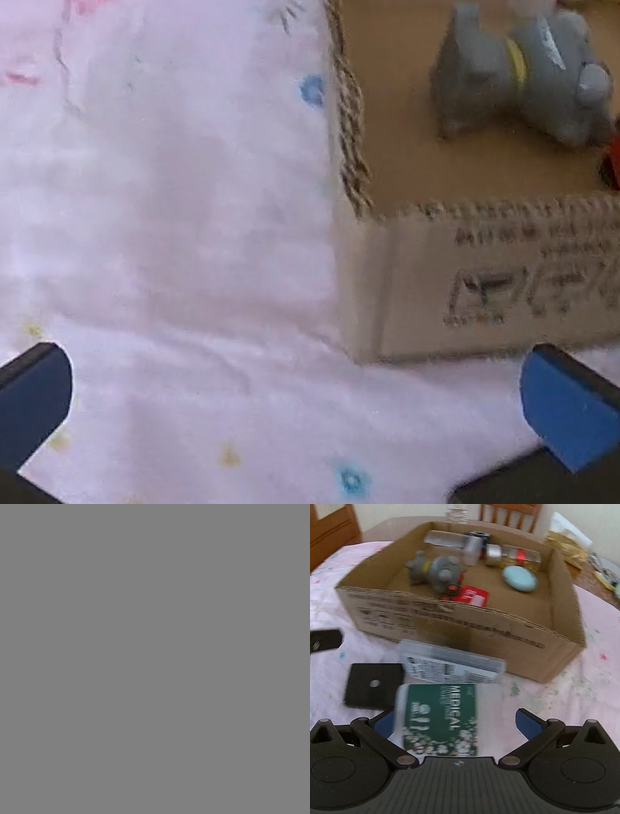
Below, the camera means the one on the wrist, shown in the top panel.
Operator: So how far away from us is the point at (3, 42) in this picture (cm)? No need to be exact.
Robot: I'd estimate 33 cm.
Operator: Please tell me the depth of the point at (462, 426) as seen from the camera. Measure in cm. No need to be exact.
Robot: 21 cm, roughly.
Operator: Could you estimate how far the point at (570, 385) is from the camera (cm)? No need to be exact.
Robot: About 12 cm.
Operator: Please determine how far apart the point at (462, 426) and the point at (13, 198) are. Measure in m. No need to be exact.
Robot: 0.19 m
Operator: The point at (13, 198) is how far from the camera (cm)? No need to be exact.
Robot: Approximately 26 cm.
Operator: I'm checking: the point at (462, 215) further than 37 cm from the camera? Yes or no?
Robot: no
